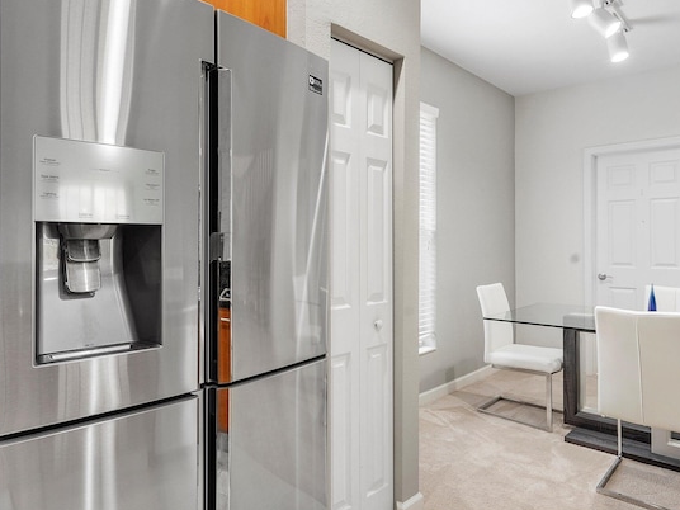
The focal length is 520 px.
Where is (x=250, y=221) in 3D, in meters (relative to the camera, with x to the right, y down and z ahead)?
(-0.23, -0.09, 1.31)

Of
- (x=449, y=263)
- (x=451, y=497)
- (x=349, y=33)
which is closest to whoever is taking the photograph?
(x=349, y=33)

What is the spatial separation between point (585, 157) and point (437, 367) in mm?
2441

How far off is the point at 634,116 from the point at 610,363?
9.49 feet

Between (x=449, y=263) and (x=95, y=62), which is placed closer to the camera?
(x=95, y=62)

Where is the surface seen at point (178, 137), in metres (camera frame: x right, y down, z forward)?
(-0.36, -0.26, 1.15)

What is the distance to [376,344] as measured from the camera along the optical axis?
7.12ft

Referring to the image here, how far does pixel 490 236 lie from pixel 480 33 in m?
1.88

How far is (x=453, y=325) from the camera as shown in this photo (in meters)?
4.34

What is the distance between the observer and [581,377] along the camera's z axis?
11.7 ft

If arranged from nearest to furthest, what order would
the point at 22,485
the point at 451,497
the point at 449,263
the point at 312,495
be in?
the point at 22,485 → the point at 312,495 → the point at 451,497 → the point at 449,263

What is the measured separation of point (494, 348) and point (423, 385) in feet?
1.96

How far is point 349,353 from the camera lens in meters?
2.03

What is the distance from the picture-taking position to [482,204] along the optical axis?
15.4 feet

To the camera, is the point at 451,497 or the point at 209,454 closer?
the point at 209,454

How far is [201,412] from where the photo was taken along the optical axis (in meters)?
1.23

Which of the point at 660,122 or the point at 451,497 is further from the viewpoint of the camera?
the point at 660,122

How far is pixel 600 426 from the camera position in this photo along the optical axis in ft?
11.0

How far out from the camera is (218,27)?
1.23 m

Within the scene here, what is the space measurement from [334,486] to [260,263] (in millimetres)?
1062

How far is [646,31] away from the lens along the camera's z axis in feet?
11.8

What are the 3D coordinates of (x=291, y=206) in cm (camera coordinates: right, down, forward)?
(-14, -14, 144)

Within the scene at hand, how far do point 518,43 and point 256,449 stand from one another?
3589 millimetres
